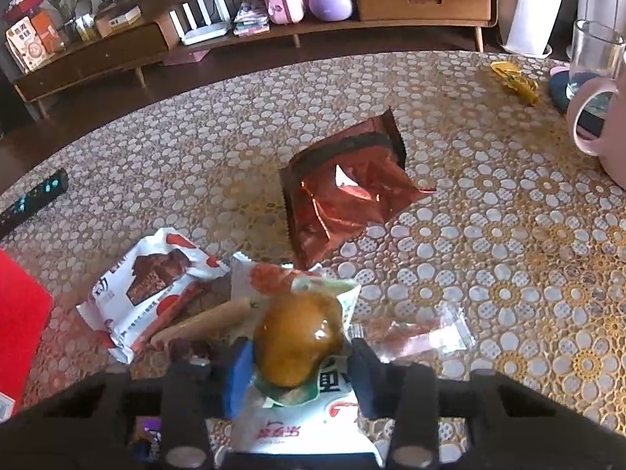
**How far off is the brown egg-shaped snack at pixel (299, 332) from the brown foil bag at pixel (348, 182)?**
~4.0 inches.

**Check the length of the brown foil bag at pixel (348, 182).**
~3.2 inches.

**Who's closer to the camera, the black remote at pixel (52, 187) or the brown egg-shaped snack at pixel (299, 332)?**
The brown egg-shaped snack.

**the brown foil bag at pixel (348, 182), width**
~2.3 inches.

**Checking: how far is the brown foil bag at pixel (348, 182) from my camera right now?**
~8.3 inches.

